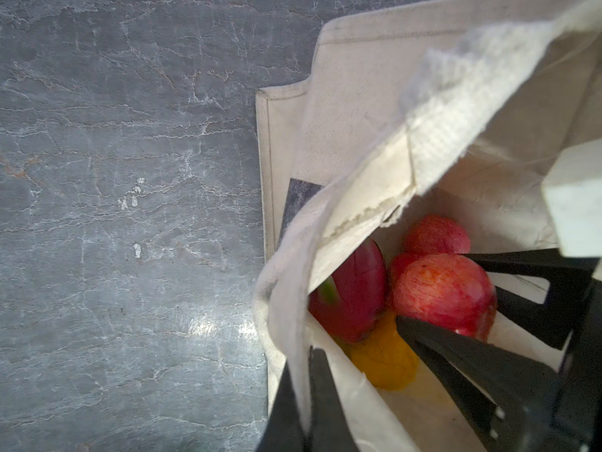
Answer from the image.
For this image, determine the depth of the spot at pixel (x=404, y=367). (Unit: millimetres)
249 millimetres
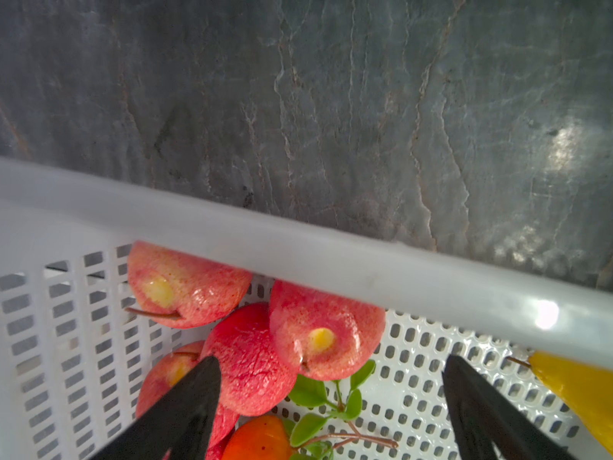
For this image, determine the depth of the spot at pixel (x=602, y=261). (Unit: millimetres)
121 millimetres
